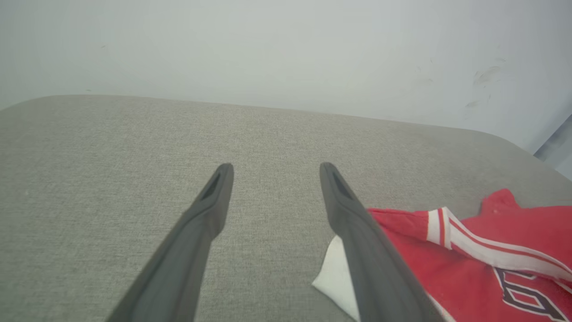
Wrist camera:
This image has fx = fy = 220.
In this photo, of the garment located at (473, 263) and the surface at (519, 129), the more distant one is the surface at (519, 129).
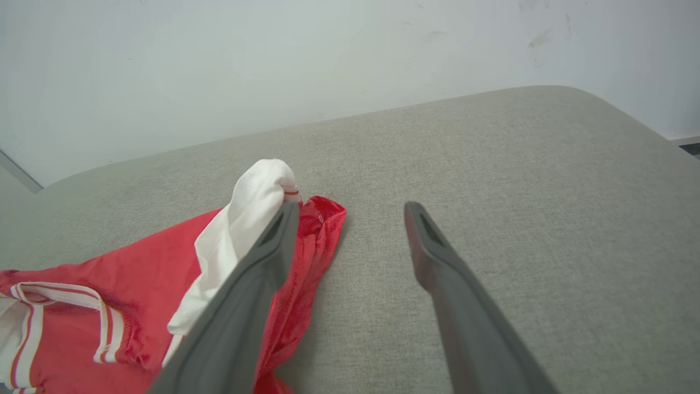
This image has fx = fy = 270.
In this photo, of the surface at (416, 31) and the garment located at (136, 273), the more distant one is the surface at (416, 31).
